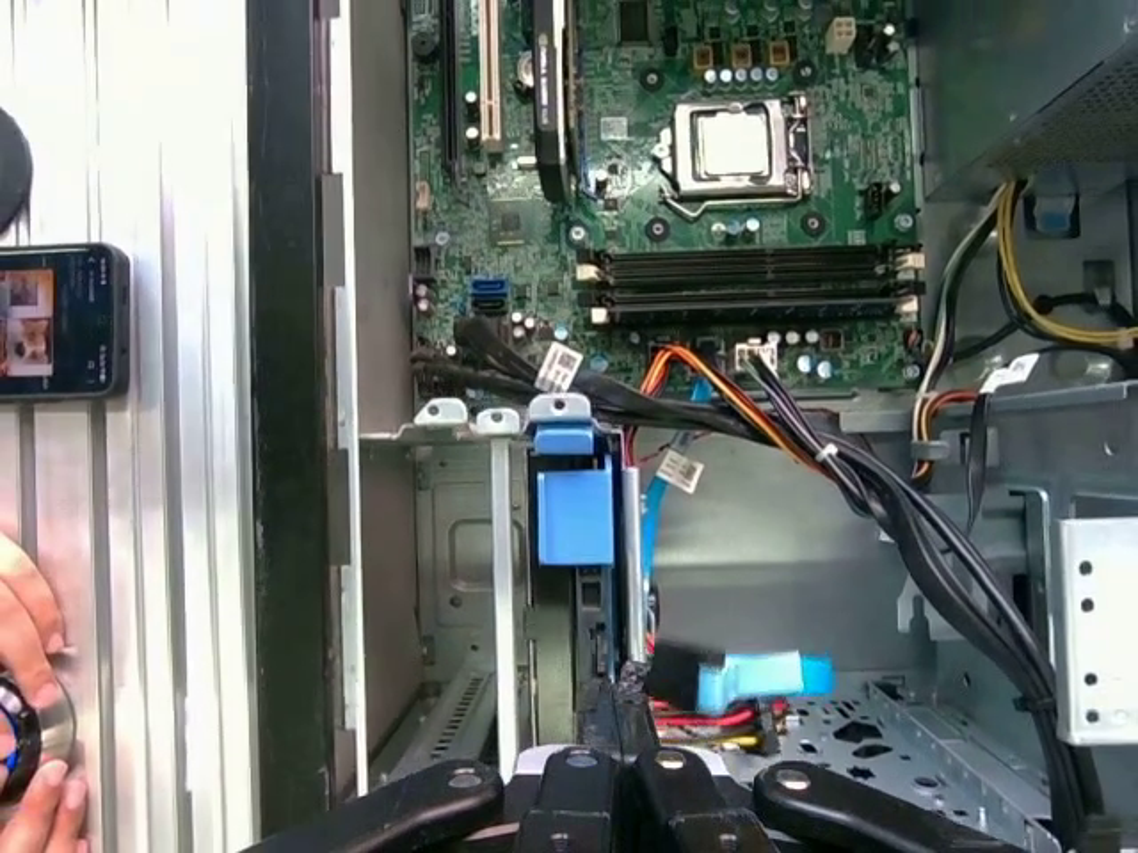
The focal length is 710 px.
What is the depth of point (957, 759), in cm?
25.1
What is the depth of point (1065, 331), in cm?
29.5
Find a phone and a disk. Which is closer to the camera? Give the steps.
Phone: pixel (63, 320), depth ≈ 35.5 cm
Disk: pixel (573, 498), depth ≈ 19.8 cm
Compare the depths: 19.8 < 35.5
Closer: disk
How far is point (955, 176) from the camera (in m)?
0.32
